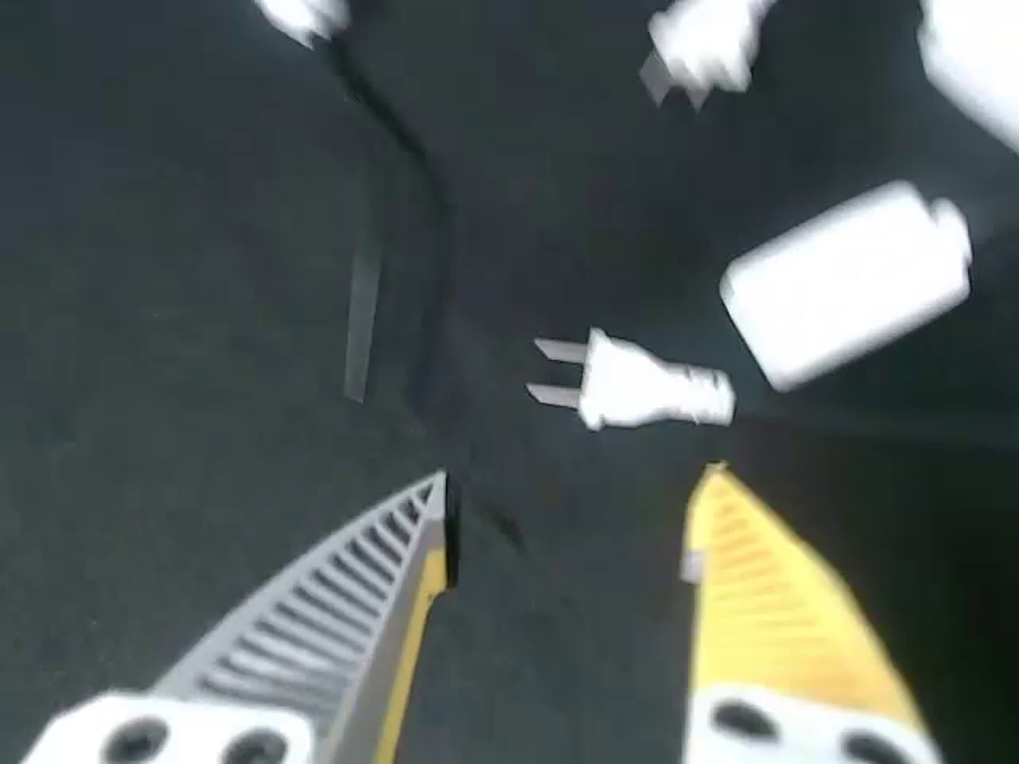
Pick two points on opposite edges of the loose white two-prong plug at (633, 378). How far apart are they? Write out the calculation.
Physical size ≈ 2.3 cm
Endpoints: (617, 426), (644, 349)
Size in the image = √((644 - 617)² + (426 - 349)²) = 82 px
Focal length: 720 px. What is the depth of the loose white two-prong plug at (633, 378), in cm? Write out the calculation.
Depth = focal length · physical size / size in the image = 720 · 2.3 / 82 = 20.2 cm
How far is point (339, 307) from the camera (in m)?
0.22
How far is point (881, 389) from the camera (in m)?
0.19
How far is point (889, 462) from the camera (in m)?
0.19
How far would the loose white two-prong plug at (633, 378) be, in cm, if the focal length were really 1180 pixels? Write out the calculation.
Depth = focal length · physical size / size in the image = 1180 · 2.3 / 82 = 33.1 cm
